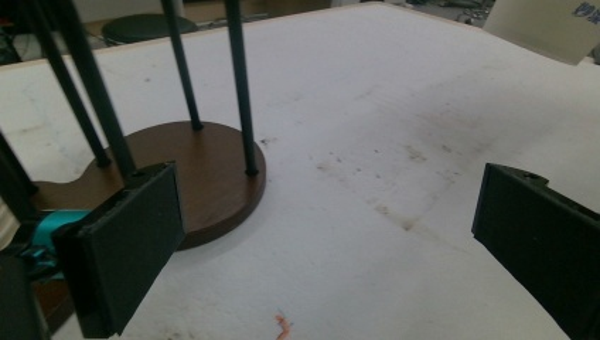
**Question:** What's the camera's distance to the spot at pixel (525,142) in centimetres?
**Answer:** In this image, the depth of the spot at pixel (525,142) is roughly 26.1 centimeters.

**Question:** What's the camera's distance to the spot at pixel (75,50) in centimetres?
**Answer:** In this image, the depth of the spot at pixel (75,50) is roughly 9.3 centimeters.

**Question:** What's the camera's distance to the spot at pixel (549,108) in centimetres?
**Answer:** In this image, the depth of the spot at pixel (549,108) is roughly 31.5 centimeters.

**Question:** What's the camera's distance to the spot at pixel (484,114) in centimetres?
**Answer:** In this image, the depth of the spot at pixel (484,114) is roughly 29.5 centimeters.

